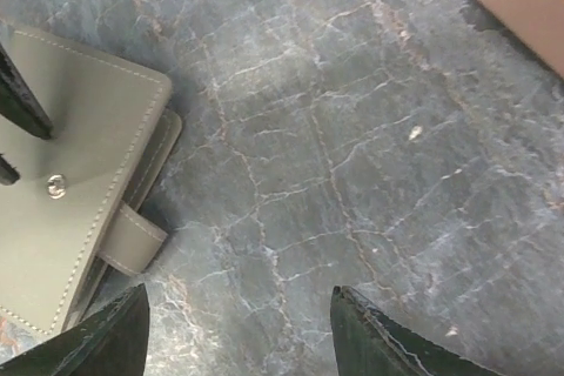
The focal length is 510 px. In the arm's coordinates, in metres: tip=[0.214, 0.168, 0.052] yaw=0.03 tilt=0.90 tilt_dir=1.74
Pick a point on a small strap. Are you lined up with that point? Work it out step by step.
Small strap: at (134, 237)
Spot straight below the gripper: (261, 283)
Gap right in the image ≈ -0.044 m
Gap up in the image ≈ 0.017 m
Image right, in the arm's axes = (cos(yaw), sin(yaw)) = (cos(0.03), sin(0.03)) = (1.000, 0.030)
Image up, in the arm's axes = (-sin(yaw), cos(yaw)) = (-0.030, 1.000)
Move = gap right · image right + gap up · image up = -0.044 · (1.000, 0.030) + 0.017 · (-0.030, 1.000) = (-0.045, 0.016) m
New position = tip + move = (0.214, 0.168) + (-0.045, 0.016) = (0.169, 0.184) m
Distance to move = √((-0.045)² + 0.016²) = 0.048 m
Lined up (within 0.02 m)? 0.048 ≥ 0.02, so no
